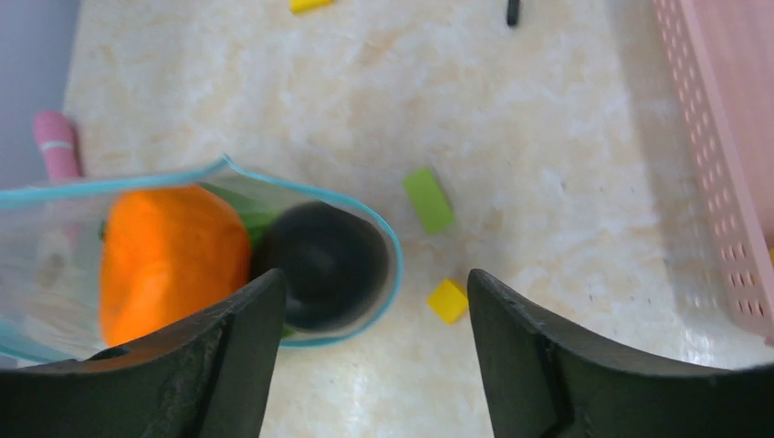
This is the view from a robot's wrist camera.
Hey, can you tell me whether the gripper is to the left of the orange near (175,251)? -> No
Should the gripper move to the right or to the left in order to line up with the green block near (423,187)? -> right
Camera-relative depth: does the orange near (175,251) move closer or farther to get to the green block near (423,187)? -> farther
